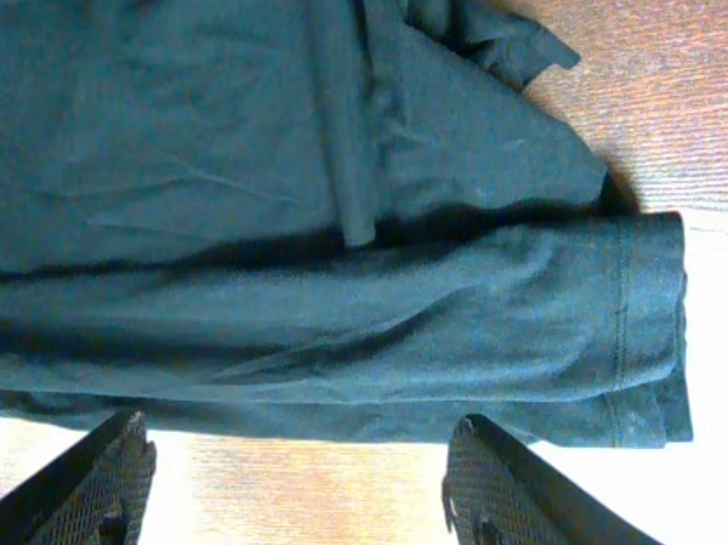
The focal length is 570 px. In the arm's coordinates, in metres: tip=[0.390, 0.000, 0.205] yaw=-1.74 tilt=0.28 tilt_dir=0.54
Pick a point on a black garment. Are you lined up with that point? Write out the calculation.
Black garment: pixel (161, 178)
Where the gripper would land: (373, 217)
Error right in the picture ≈ -0.120 m
Error up in the picture ≈ 0.017 m
Picture right, in the arm's axes = (cos(yaw), sin(yaw)) = (cos(-1.74), sin(-1.74)) = (-0.168, -0.986)
Picture up, in the arm's axes = (-sin(yaw), cos(yaw)) = (0.986, -0.168)
Move = error right × picture right + error up × picture up = -0.120 × (-0.168, -0.986) + 0.017 × (0.986, -0.168) = (0.037, 0.115) m
New position = tip + move = (0.390, 0.000) + (0.037, 0.115) = (0.427, 0.115) m
Length of the move = √(0.037² + 0.115²) = 0.121 m
Lined up (within 0.02 m)? 0.121 ≥ 0.02, so no
